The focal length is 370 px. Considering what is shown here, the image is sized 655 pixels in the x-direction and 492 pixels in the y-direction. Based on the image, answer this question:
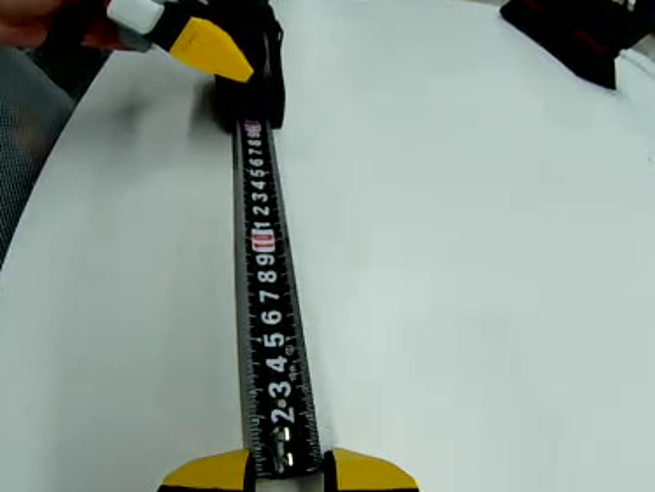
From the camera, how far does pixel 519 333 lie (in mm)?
156

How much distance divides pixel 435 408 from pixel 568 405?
6.9cm

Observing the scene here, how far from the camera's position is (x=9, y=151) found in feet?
0.715

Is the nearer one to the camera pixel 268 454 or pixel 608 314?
pixel 268 454

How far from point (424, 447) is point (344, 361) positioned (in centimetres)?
4.9

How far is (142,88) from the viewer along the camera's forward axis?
29.0 cm

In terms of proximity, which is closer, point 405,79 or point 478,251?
point 478,251

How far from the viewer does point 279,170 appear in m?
0.201

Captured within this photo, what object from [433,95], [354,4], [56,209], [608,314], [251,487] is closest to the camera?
[251,487]

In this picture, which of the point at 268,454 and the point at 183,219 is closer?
the point at 268,454

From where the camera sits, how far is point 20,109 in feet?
0.760

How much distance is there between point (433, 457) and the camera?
12.4 centimetres

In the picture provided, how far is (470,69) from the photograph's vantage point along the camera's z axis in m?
0.315

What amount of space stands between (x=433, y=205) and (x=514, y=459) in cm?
13.6

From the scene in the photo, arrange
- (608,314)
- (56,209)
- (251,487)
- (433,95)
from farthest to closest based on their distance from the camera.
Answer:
(433,95), (56,209), (608,314), (251,487)

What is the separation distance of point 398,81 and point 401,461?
276 mm

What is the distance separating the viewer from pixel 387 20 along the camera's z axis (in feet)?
1.277

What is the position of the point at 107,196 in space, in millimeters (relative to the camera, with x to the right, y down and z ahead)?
(-137, -33, 202)

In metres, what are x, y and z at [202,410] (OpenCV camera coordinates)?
(-0.049, 0.066, 0.131)

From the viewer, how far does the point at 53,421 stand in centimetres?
11.9

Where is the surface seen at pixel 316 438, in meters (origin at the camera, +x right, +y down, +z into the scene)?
(-0.003, 0.065, 0.113)

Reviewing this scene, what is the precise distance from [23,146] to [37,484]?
0.273 m

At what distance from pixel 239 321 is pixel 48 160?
0.228 meters
